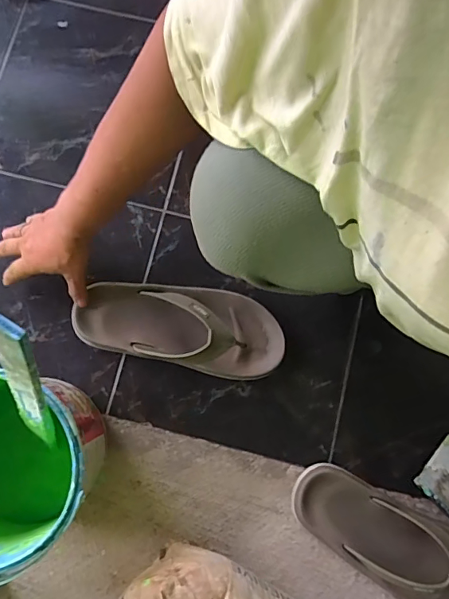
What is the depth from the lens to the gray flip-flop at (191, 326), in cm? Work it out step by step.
Opposite edges: (74, 306), (284, 356)
True size across the line of sight ≈ 28.7 cm
Size in the image = √((284 - 74)² + (356 - 306)²) = 216 px
Focal length ≈ 450 px
Depth = focal length × true size / size in the image = 450 × 28.7 / 216 = 59.8 cm
